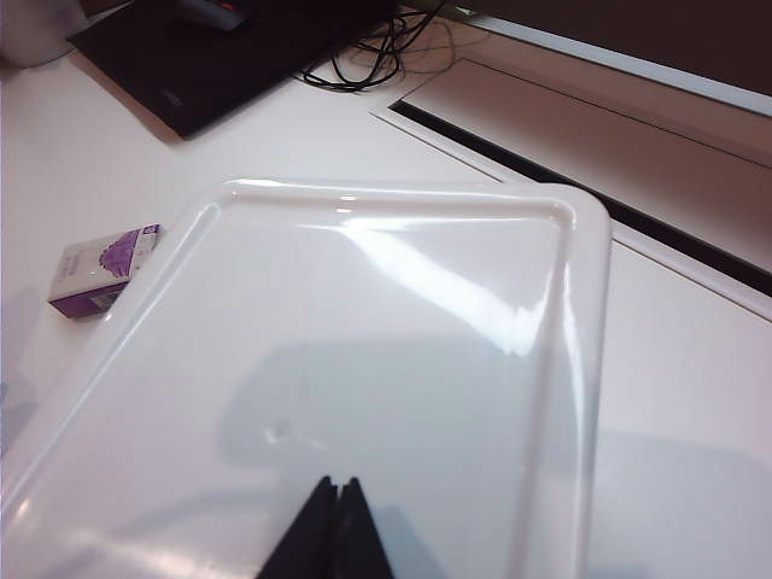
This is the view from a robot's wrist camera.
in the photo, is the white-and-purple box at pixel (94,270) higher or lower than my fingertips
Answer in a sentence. The white-and-purple box at pixel (94,270) is higher in the photo.
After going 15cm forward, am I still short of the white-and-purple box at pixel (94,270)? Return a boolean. true
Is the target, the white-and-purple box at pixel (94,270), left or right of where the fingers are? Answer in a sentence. To grasp the white-and-purple box at pixel (94,270), the jaws have to slide left.
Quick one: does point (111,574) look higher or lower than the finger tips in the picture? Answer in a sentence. In the picture, point (111,574) appears lower than the finger tips.
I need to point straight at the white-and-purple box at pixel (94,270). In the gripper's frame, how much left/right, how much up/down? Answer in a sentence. To center the white-and-purple box at pixel (94,270) on the tool axis, the gripper moves 20.5cm left and 11.0cm down.
